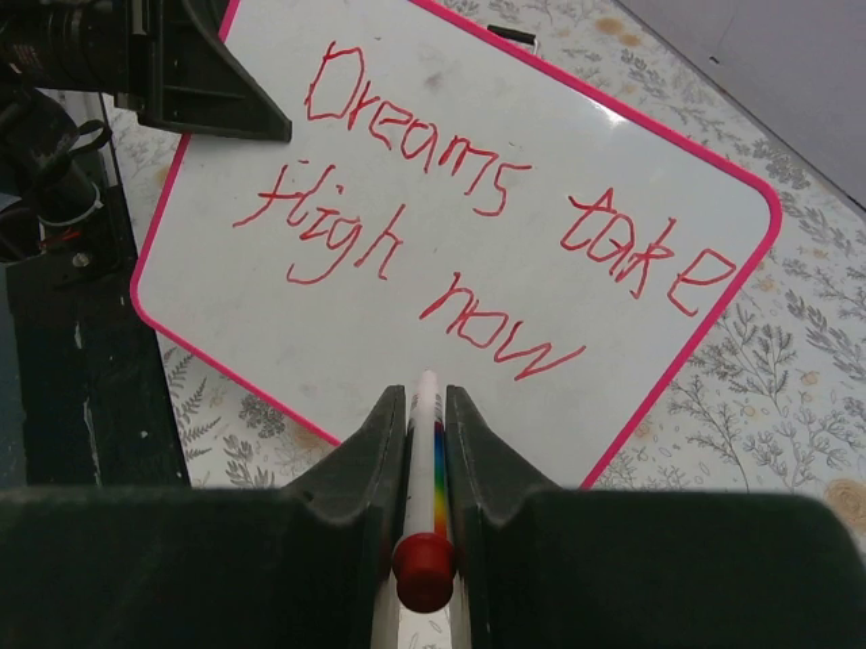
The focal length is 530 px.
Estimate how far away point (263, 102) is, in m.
0.325
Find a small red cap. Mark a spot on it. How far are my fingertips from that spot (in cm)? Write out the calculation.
Where the fingertips would meet: at (428, 399), depth ~ 14.9 cm
Small red cap: at (422, 561), depth ~ 8.0 cm
Forward = object depth - fingertip depth = 8.0 - 14.9 = -6.9 cm
Right of the fingertips ~ 0.0 cm
Down from the fingertips ~ 1.6 cm
Straight-line distance = sqrt(forward**2 + right**2 + down**2) = sqrt((-6.9)**2 + 0.0**2 + 1.6**2) = 7.1 cm
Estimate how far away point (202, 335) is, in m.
0.375
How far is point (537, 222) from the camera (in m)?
0.309
